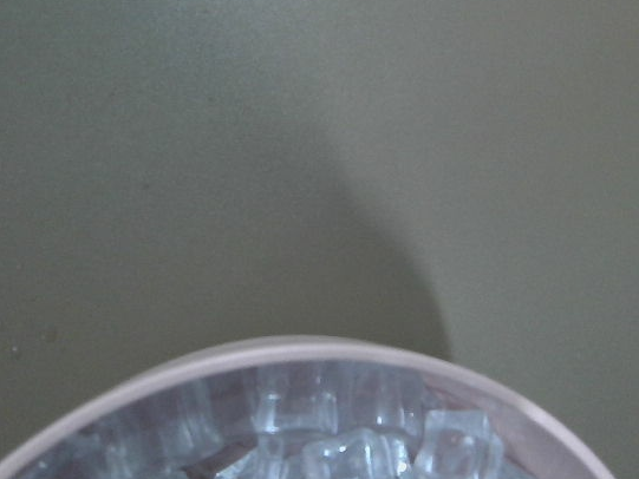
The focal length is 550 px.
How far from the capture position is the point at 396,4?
21.1 centimetres

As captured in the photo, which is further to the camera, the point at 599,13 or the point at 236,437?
the point at 599,13

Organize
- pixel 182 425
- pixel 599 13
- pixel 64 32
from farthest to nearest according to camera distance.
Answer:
pixel 599 13, pixel 64 32, pixel 182 425

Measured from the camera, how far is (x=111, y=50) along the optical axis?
0.646 ft

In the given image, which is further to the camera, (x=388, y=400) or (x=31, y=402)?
(x=31, y=402)

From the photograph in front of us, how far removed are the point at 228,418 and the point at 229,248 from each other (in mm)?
76

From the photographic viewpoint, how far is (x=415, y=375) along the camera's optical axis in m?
0.155

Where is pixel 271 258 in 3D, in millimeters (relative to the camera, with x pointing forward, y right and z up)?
(214, -19, -8)

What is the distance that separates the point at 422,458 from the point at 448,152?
120mm

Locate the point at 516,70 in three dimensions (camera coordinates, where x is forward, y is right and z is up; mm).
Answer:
(222, 80, 69)

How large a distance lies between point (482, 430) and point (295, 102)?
0.132 metres

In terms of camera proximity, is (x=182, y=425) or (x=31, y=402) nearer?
(x=182, y=425)

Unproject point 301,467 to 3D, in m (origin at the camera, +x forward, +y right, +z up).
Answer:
(0.149, -0.005, -0.062)

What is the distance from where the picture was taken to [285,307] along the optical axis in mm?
216

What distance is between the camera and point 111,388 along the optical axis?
0.684 ft

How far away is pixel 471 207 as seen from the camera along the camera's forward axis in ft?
0.736

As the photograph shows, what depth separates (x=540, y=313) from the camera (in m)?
0.234

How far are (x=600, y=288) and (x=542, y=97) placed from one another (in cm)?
8.7

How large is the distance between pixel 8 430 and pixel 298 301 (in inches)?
4.64

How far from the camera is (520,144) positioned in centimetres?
22.5

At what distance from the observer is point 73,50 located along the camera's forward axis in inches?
7.67

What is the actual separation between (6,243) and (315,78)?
129 millimetres

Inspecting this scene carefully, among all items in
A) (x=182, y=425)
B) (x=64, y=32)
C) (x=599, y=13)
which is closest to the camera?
(x=182, y=425)
